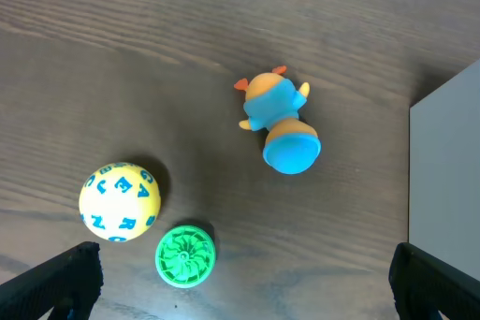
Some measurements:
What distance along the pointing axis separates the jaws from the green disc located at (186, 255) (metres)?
0.122 m
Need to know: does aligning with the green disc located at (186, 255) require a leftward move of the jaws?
Yes
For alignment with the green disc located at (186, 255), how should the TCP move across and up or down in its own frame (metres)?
0.047 m left and 0.121 m down
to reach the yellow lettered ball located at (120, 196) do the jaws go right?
No
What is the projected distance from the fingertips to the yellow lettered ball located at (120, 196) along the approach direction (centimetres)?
12.5 cm
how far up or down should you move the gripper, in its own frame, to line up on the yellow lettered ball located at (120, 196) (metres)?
0.062 m down
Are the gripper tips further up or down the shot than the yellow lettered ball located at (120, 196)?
Down
